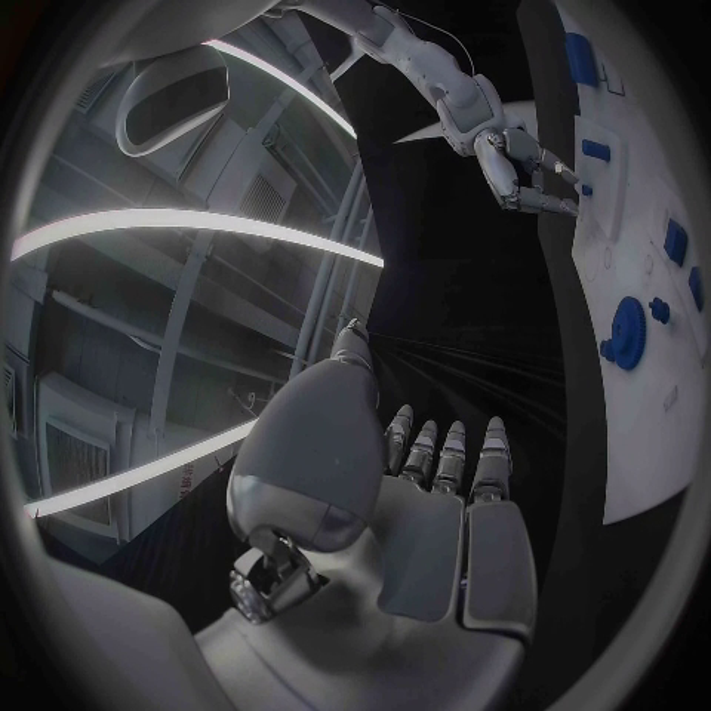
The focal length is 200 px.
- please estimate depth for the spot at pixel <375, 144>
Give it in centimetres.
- Around 103.3 cm.
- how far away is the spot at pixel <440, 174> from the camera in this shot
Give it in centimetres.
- About 97.2 cm from the camera.
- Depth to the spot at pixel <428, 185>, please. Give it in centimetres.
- It's 107.8 cm away.
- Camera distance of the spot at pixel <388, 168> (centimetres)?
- 112.2 cm or so.
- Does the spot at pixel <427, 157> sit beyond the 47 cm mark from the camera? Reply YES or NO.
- YES
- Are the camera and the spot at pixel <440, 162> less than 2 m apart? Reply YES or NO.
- YES
